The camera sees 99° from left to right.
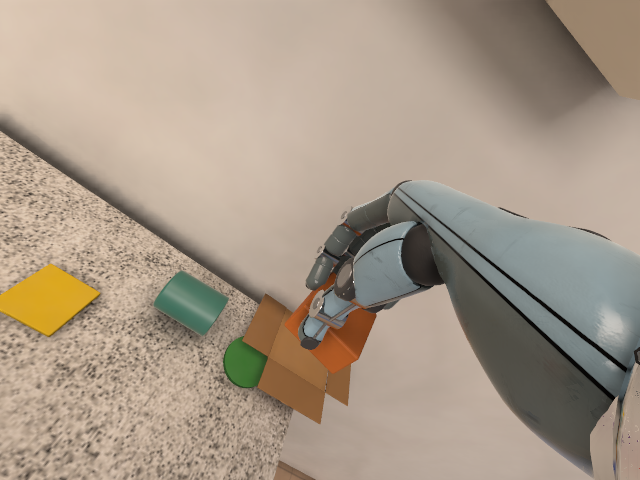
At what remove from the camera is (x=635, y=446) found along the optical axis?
0.04m

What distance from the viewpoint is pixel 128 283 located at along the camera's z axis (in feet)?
1.51

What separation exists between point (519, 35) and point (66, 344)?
0.66 meters

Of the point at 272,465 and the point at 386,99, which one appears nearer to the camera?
the point at 386,99

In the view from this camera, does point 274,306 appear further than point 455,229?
Yes

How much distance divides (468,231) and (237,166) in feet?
1.41

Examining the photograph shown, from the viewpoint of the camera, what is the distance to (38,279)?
15.23 inches

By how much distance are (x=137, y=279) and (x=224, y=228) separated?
0.17m

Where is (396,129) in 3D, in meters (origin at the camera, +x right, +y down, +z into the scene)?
(0.102, -0.148, 0.367)

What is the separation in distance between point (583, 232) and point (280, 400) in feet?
1.70

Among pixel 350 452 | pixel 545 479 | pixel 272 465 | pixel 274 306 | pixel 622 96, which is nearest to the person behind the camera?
pixel 622 96

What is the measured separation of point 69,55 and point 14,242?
0.29m

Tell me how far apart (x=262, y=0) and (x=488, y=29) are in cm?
25.4

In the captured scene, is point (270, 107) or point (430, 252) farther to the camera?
point (270, 107)

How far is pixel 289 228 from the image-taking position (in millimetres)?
499

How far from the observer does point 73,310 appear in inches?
15.37

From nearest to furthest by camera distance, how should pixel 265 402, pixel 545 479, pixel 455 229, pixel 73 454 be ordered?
pixel 455 229, pixel 73 454, pixel 265 402, pixel 545 479

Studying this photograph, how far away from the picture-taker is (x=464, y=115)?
0.34m

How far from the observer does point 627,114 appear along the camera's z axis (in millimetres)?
306

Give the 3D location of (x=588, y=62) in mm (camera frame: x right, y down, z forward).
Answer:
(283, -187, 289)

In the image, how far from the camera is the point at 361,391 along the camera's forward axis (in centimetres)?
76.5

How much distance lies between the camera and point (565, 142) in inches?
13.12

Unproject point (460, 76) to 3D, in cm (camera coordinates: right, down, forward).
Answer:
(16.4, -19.1, 31.9)
